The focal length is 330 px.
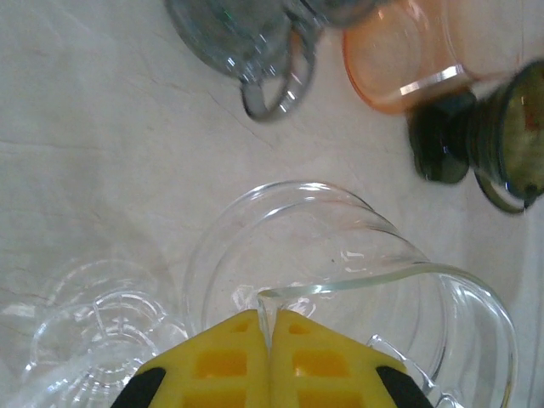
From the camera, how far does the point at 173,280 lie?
0.740ft

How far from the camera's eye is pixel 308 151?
259 millimetres

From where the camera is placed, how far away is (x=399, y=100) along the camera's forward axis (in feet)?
0.948

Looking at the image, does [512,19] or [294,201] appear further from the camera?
[512,19]

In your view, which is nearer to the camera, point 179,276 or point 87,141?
point 87,141

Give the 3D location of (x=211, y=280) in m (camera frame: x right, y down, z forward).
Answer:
(-0.039, 0.053, 0.236)

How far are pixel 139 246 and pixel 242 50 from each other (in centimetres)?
13.5

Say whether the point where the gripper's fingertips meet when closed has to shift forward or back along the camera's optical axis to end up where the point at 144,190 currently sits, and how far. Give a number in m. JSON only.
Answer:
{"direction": "forward", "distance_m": 0.118}

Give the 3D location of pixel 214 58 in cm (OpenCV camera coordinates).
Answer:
(-3.1, -8.8, 19.8)

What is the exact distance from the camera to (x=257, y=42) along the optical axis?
0.182 m

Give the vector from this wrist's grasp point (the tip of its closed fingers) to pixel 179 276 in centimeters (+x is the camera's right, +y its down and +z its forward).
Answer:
(-6.0, 1.3, 13.4)

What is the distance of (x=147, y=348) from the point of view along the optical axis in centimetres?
22.3

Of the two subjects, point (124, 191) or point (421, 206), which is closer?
point (124, 191)

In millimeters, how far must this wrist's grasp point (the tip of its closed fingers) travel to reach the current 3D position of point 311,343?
23

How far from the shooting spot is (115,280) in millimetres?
209

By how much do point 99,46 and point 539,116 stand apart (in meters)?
0.339

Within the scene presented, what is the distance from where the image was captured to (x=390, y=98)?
11.26 inches

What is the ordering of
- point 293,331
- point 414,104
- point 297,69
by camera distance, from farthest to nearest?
point 414,104
point 297,69
point 293,331

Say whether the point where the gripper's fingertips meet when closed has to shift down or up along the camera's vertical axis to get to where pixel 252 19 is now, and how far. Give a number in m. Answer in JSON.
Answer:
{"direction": "up", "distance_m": 0.129}

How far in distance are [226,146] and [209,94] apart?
1.40 inches

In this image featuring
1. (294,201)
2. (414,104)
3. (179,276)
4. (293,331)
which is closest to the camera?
(293,331)

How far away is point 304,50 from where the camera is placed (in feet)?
0.507

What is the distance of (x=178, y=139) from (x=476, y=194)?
0.321 metres

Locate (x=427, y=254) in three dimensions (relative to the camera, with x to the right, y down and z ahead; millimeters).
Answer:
(163, 50, 337)

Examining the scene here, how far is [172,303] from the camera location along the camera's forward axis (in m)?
0.227

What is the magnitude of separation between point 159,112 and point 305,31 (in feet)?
0.341

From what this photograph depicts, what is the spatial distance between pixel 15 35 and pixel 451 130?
0.317 m
